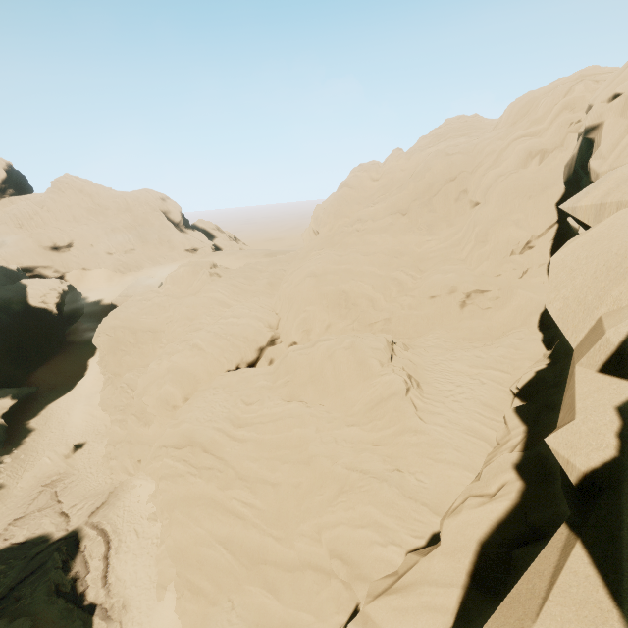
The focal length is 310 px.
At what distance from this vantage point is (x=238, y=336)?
2619cm

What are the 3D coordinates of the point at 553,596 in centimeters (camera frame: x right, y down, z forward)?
(133, 156, 174)

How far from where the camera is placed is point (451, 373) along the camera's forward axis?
56.7 ft

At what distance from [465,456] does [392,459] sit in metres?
2.96

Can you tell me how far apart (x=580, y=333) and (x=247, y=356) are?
78.9 feet

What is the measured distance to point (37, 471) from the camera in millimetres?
30344

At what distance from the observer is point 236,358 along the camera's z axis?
25.2 m

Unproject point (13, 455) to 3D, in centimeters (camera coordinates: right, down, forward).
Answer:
(-3194, 1506, 3334)

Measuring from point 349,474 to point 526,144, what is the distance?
74.3ft

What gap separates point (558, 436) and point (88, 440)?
44.0 meters

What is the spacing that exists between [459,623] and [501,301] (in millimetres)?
19146

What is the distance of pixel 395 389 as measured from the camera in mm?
14906

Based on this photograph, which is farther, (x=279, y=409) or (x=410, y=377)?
(x=279, y=409)

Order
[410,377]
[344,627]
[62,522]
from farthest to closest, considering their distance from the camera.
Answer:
[62,522]
[410,377]
[344,627]

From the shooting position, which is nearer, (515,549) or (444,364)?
(515,549)

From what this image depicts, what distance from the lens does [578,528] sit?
6.57ft

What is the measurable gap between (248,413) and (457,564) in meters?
15.8

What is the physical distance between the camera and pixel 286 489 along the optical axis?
16.2 meters

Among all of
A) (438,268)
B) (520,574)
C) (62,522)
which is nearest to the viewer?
(520,574)

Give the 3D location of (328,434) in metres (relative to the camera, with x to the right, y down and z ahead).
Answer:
(0.75, 6.30, 16.47)

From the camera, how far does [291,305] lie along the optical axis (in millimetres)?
26547

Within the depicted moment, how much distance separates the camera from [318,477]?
15414 mm

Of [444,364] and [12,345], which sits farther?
[12,345]
